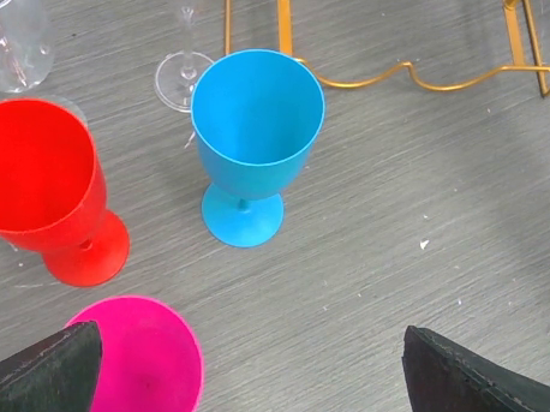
**Question:** The red cup located at (28, 187): how far in front of the fingers, along the direction the hand points in centimeters? A rough figure will do. Leave out the unit.
**Answer:** 20

**Question:** Is the red cup located at (28, 187) left or right of the gripper, and by how much in centimeters? A rough figure will do. Leave out the unit. Use signs: + is left.
**Answer:** 16

